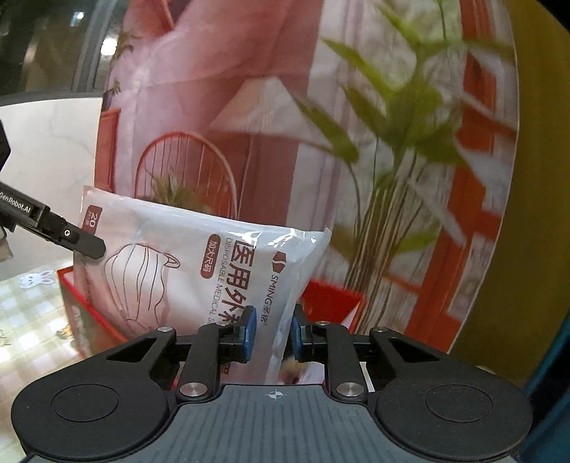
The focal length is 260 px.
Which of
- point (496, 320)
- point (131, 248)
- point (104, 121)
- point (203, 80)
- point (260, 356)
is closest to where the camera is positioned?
point (260, 356)

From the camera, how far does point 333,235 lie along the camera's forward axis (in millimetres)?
488

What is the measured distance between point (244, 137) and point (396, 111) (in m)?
0.31

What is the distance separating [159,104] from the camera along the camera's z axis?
62.9cm

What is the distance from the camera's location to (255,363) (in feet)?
0.43

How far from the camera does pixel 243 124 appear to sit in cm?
52.3

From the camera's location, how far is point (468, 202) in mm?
351

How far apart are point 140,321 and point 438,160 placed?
0.46m

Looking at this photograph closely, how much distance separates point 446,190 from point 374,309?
0.833 feet

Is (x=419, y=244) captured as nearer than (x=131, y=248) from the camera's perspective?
No

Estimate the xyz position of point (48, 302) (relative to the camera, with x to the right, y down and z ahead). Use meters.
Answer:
(-0.404, 0.097, 0.345)

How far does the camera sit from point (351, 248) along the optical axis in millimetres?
476

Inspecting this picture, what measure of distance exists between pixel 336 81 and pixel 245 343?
485 mm

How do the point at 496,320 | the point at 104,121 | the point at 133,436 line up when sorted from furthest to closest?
the point at 104,121 > the point at 496,320 > the point at 133,436

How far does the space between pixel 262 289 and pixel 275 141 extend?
0.43 metres

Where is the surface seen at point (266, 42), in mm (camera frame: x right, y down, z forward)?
(-13, -442, 447)

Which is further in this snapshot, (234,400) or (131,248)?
(131,248)

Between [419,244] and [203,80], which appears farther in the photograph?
[203,80]

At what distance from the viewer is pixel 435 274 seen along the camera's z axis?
0.40 metres

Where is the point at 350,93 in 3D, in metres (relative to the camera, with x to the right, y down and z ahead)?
(0.140, -0.279, 0.405)

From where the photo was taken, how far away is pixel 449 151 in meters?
0.35

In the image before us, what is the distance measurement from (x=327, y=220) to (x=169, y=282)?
37.9 centimetres

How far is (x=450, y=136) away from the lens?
340 mm
